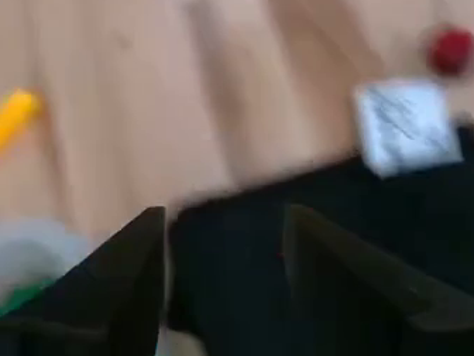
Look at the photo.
What direction, left or right, puts the gripper in line with the small white tag at (x=408, y=133)?
That's right.
alignment move for the red cherry, in inches?
About 4.3 inches right and 1.1 inches up.
how far forward must the claw go to be level with the small white tag at (x=408, y=133)
Use inches.
Approx. 3.9 inches.
After a 2 inches push forward along its pointing axis, is the end effector still shy of the red cherry? True or false?
True
